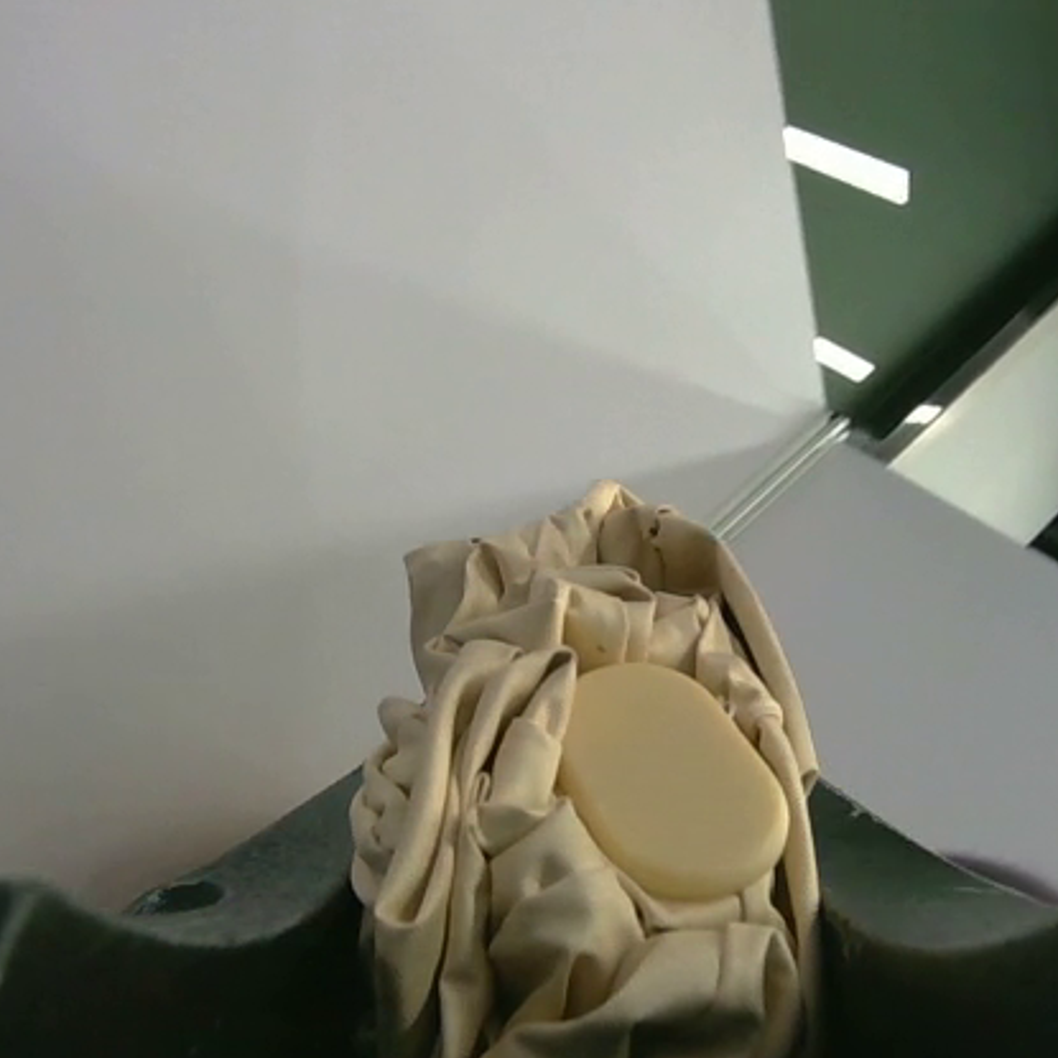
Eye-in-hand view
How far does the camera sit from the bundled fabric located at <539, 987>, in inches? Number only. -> 3.0
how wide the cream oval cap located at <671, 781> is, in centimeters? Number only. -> 2.5
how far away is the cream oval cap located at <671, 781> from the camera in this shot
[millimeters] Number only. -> 88
